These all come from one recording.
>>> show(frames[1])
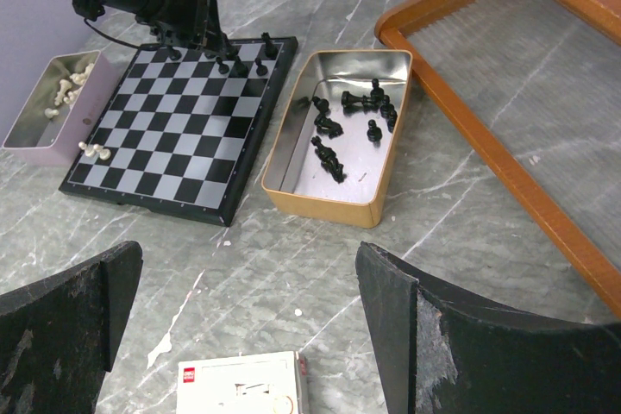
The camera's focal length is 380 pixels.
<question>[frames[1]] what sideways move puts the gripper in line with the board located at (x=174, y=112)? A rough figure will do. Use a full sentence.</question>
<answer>Seen from the wrist camera, the board located at (x=174, y=112) is offset from the fingertips by 118mm to the left.</answer>
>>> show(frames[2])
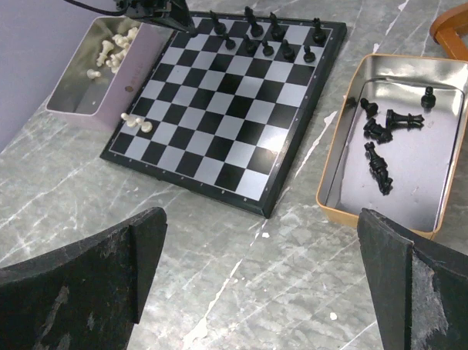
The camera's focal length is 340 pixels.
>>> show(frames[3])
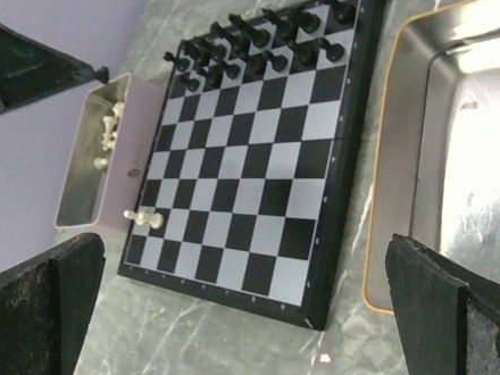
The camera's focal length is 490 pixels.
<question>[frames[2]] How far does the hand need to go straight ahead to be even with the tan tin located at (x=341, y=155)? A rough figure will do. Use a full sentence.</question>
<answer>Depth-wise, along the approach, the tan tin located at (x=341, y=155) lies in front of the fingers by 189mm.</answer>
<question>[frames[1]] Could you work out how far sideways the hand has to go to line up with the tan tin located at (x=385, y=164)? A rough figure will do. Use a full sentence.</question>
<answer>Taken left-right from the claw, the tan tin located at (x=385, y=164) is located 119mm to the right.</answer>
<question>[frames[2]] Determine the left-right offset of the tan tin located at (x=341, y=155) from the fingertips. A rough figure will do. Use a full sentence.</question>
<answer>The TCP must translate sideways to align with the tan tin located at (x=341, y=155), by 84mm to the right.</answer>
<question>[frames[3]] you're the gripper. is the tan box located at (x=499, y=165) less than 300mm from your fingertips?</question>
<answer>yep</answer>
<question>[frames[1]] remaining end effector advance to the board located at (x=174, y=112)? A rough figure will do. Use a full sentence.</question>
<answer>Projected onto the approach axis, the distance from the fingertips to the board located at (x=174, y=112) comes to 353mm.</answer>
